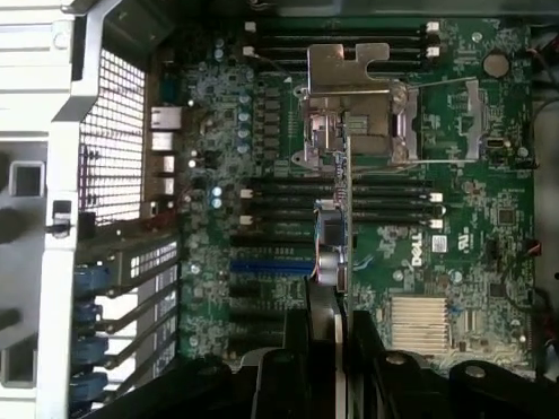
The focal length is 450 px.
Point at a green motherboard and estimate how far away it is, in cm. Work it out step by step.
Location: (442, 286)
Edge pixels: (178, 193), (532, 196)
Apparent size = √((532 − 178)² + (196 − 193)²) = 354 px
Real size ≈ 28.8 cm
Distance from the camera = focal length × real size ÷ apparent size = 450 × 28.8 ÷ 354 = 36.6 cm
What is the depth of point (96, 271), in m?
0.24
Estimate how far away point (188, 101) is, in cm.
37.5
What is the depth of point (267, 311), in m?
0.36
